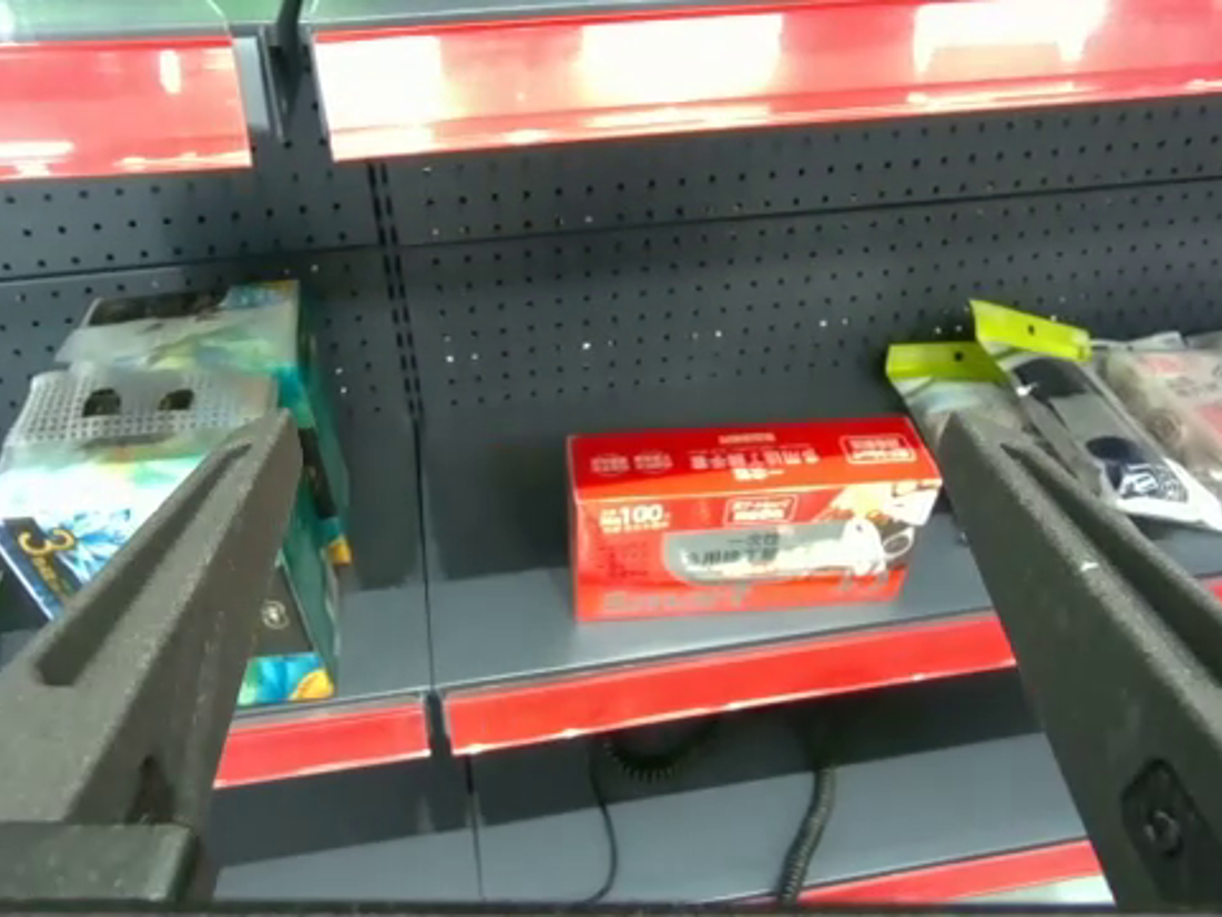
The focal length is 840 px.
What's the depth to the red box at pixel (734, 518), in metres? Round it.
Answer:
0.54 metres
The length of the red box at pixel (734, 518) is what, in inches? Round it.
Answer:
9 inches
